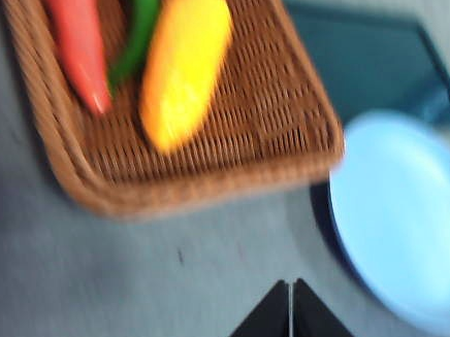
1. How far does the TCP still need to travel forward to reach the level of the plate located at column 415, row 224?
about 11.7 inches
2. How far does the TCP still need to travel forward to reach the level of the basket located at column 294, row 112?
about 9.9 inches
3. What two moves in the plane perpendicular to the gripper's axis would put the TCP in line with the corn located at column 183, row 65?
left: 2.8 inches, then up: 1.3 inches
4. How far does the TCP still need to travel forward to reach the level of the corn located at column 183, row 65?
about 8.2 inches
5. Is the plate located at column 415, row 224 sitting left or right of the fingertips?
right
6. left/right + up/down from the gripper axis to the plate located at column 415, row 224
right: 4.6 inches, then down: 4.9 inches
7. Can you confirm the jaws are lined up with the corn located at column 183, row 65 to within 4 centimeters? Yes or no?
no
